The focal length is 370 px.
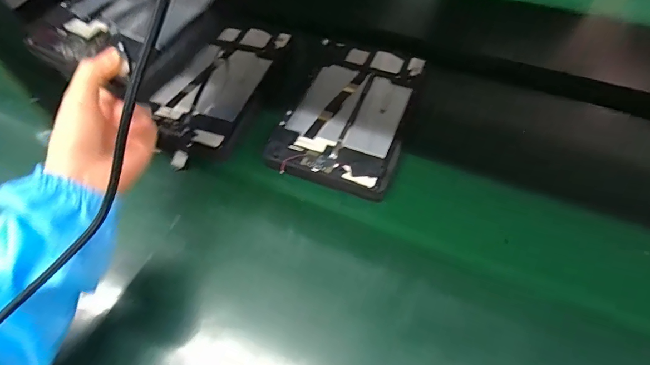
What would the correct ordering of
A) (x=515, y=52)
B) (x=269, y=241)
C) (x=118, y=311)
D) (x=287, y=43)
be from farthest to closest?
1. (x=515, y=52)
2. (x=287, y=43)
3. (x=269, y=241)
4. (x=118, y=311)

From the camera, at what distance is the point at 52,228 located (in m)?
0.25

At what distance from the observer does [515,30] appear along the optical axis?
3.056 ft

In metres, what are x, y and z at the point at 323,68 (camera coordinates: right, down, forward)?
(-0.002, -0.162, 0.525)

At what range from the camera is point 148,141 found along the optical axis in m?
0.33

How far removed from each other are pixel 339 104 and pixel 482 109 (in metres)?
0.55

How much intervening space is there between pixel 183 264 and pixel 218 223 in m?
0.06

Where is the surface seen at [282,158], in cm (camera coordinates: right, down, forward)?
(-5.0, -2.8, 43.6)

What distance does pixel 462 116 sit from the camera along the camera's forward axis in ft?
3.00

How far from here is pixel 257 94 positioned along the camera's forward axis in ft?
1.65

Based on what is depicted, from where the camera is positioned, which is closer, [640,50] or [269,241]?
[269,241]

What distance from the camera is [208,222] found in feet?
1.40

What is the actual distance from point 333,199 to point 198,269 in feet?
0.59

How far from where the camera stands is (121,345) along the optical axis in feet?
1.18

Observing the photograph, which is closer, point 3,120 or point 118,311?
point 118,311

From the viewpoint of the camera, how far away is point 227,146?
18.16 inches

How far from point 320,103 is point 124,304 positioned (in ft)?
1.06

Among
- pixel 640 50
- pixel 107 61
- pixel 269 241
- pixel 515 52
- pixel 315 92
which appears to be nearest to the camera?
pixel 107 61

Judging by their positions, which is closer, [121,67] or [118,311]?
[121,67]

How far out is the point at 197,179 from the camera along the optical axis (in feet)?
1.45

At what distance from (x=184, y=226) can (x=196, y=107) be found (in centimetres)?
15.9

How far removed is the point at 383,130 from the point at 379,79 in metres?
0.10

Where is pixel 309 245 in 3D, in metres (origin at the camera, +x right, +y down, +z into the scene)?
(-0.020, 0.079, 0.467)
